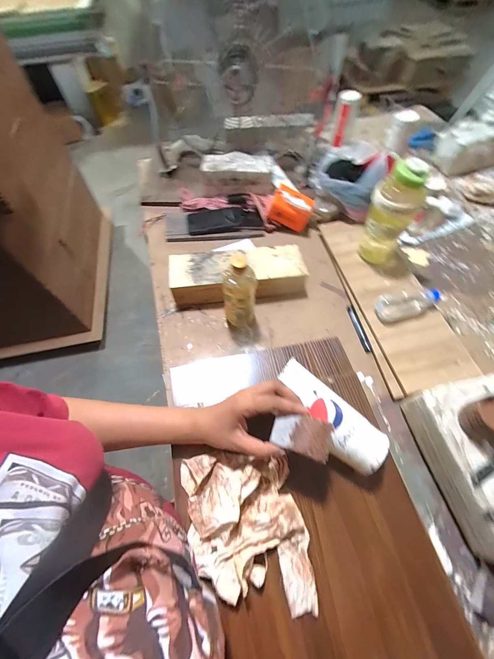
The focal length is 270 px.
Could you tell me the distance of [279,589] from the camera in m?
0.326

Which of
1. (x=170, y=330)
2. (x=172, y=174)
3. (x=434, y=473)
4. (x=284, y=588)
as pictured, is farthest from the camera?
(x=172, y=174)

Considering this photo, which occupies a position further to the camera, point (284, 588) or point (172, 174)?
point (172, 174)

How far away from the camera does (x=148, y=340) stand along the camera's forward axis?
171.8 cm

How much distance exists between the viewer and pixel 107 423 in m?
0.355

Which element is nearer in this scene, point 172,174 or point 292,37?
point 172,174

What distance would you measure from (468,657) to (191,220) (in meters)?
0.998

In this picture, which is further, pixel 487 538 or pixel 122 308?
pixel 122 308

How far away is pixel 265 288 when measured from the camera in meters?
0.694

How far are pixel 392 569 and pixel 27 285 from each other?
1597mm

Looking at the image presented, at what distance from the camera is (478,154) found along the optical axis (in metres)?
0.852

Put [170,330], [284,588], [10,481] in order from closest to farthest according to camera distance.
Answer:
1. [10,481]
2. [284,588]
3. [170,330]

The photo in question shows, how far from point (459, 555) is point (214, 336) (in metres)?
0.613

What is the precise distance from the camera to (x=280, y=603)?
31.9 cm

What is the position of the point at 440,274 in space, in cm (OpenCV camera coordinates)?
(55.2, -15.8, 76.8)

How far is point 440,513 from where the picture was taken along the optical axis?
1.612ft

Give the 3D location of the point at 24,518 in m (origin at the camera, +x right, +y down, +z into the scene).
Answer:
(-0.151, 0.129, 0.183)

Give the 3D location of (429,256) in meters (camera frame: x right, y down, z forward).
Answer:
(0.534, -0.212, 0.789)

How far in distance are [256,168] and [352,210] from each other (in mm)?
337

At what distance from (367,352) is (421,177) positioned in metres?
0.385

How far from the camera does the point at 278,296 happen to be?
0.742 meters

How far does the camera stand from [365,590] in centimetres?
35.4

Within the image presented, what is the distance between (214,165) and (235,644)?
42.10 inches
